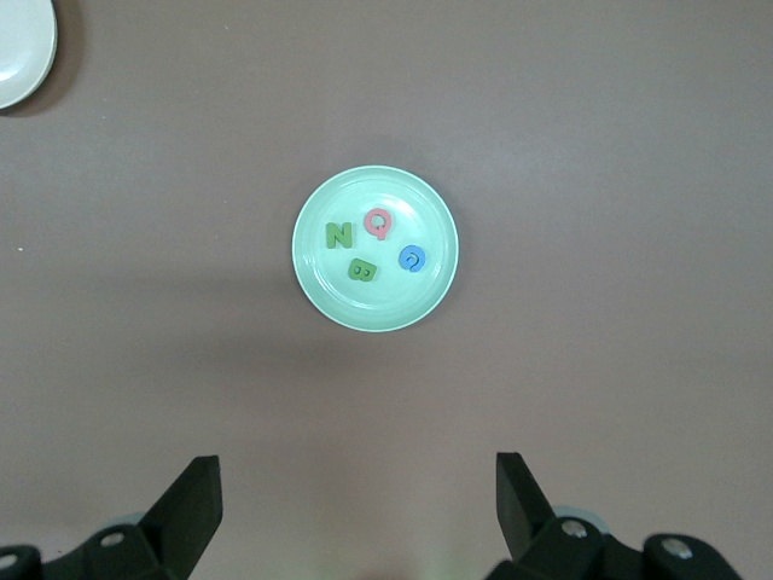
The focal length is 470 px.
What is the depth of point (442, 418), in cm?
61.6
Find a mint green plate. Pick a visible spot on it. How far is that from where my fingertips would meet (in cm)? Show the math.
Where the fingertips would meet: pixel (358, 462), depth ~ 16.4 cm
Mint green plate: pixel (377, 272), depth ~ 58.3 cm
Ahead = object depth - fingertip depth = 58.3 - 16.4 = 41.9 cm
Right of the fingertips ~ -0.4 cm
Down from the fingertips ~ -8.4 cm
Distance = sqrt(ahead**2 + right**2 + down**2) = sqrt(41.9**2 + (-0.4)**2 + (-8.4)**2) = 42.7 cm
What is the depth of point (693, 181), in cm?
56.0
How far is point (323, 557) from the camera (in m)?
0.653
